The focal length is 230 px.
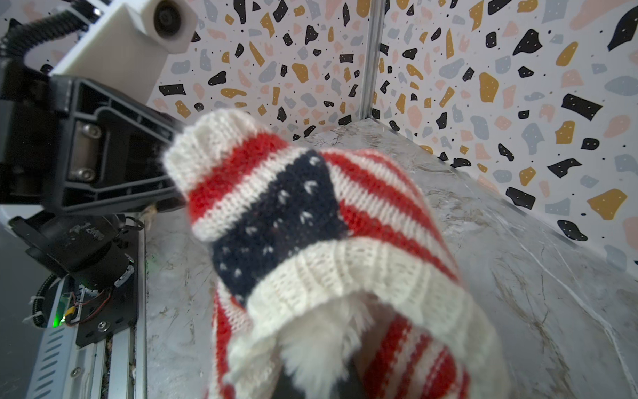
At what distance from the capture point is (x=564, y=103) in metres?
0.426

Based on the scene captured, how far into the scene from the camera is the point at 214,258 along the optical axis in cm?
7.3

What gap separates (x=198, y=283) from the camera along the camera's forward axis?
39.3 cm

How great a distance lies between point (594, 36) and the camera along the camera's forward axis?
1.225 feet

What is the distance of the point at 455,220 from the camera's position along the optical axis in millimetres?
489

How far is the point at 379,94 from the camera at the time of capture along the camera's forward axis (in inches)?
31.69

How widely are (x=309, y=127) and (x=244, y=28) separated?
322mm

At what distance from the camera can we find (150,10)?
0.138 metres

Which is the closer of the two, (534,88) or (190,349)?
(190,349)

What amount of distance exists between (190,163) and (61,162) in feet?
0.316

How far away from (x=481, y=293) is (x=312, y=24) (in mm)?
700

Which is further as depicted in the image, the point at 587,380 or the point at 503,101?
the point at 503,101

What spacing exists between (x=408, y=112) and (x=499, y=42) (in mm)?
265

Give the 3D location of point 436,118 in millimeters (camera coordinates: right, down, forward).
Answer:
(326, -210, 652)

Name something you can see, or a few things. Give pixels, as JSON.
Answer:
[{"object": "ribbed hem", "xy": [350, 276]}]

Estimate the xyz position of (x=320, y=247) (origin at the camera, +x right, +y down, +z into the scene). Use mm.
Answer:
(0, 12, 65)

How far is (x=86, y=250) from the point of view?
30.7 cm

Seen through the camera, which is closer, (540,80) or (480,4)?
(540,80)
